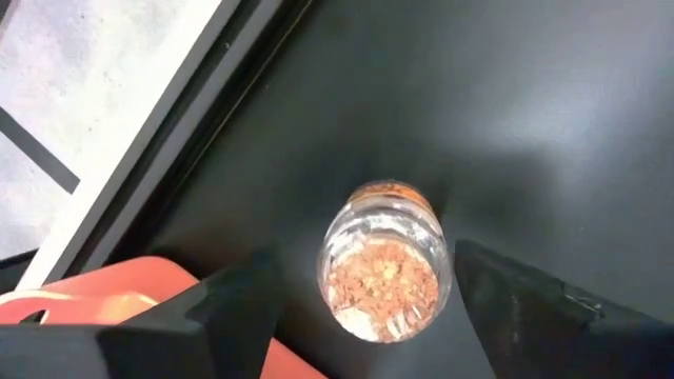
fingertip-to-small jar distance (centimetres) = 2
